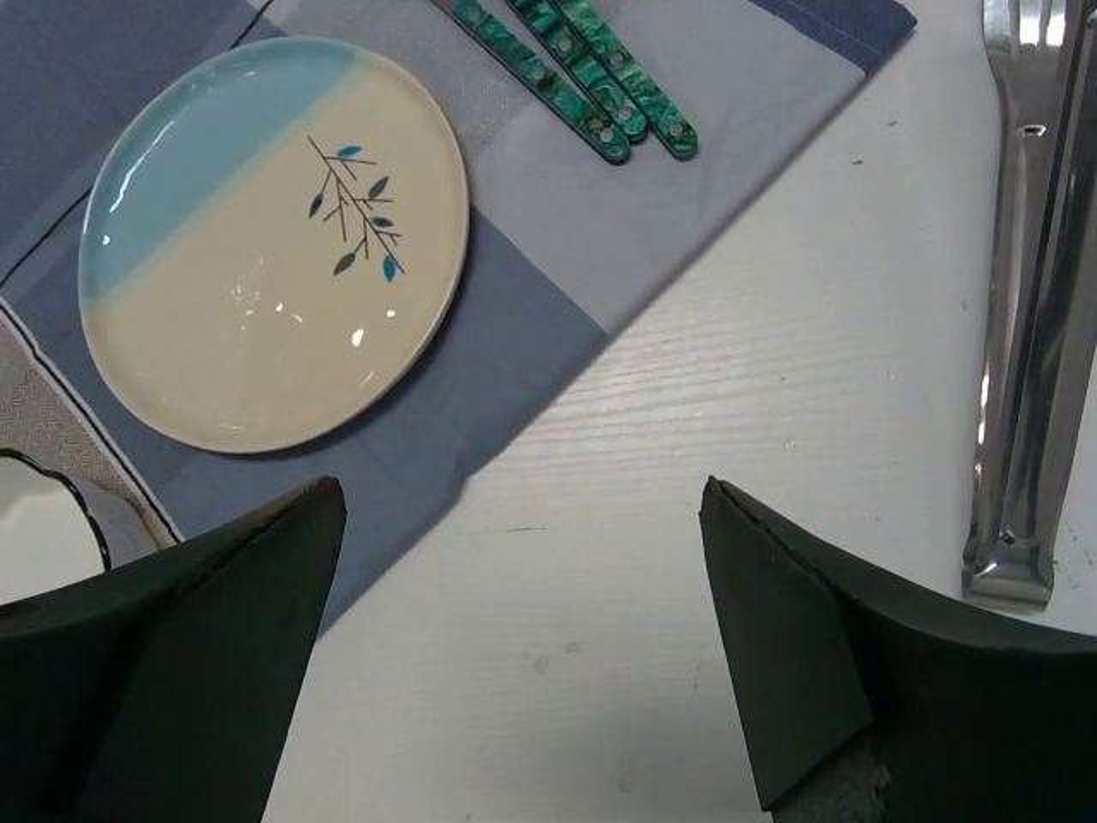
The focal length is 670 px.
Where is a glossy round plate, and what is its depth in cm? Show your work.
Position in the image: (271, 247)
Opposite edges: (118, 397), (424, 91)
Size in the image = sqrt((424 - 118)^2 + (397 - 91)^2) = 433 px
Real size ≈ 20.9 cm
Distance from the camera = focal length * real size / size in the image = 670 * 20.9 / 433 = 32.3 cm
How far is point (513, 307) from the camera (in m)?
0.297
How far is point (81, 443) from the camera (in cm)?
33.5
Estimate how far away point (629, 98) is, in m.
0.299
